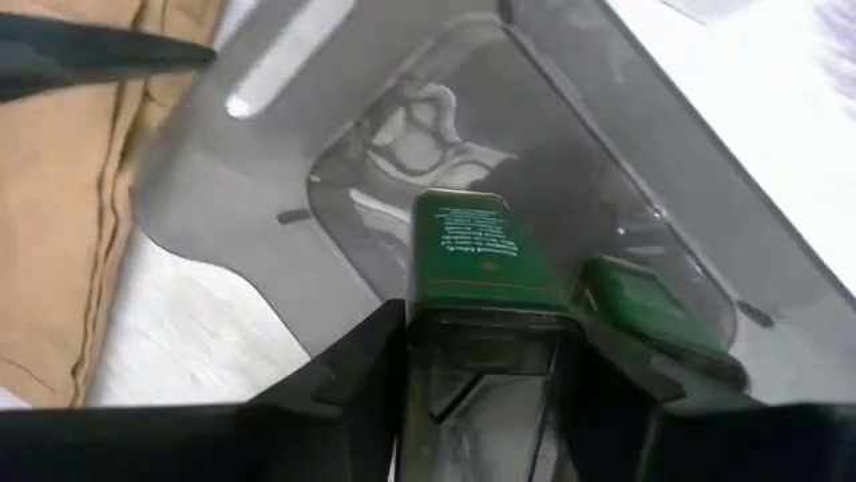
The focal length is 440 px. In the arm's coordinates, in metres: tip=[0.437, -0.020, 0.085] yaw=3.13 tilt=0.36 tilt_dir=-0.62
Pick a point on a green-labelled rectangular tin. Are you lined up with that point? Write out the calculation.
Green-labelled rectangular tin: at (478, 273)
Where the gripper would land: (478, 316)
Offset right in the image ≈ 0.004 m
Offset up in the image ≈ 0.015 m
Image right, in the arm's axes = (cos(yaw), sin(yaw)) = (cos(3.13), sin(3.13)) = (-1.000, 0.012)
Image up, in the arm's axes = (-sin(yaw), cos(yaw)) = (-0.012, -1.000)
Move = offset right × image right + offset up × image up = 0.004 × (-1.000, 0.012) + 0.015 × (-0.012, -1.000) = (-0.004, -0.015) m
Goal = tip + move = (0.437, -0.020) + (-0.004, -0.015) = (0.433, -0.035) m
Distance to move = √((-0.004)² + (-0.015)²) = 0.016 m
Lined up (within 0.02 m)? 0.016 < 0.02, so yes
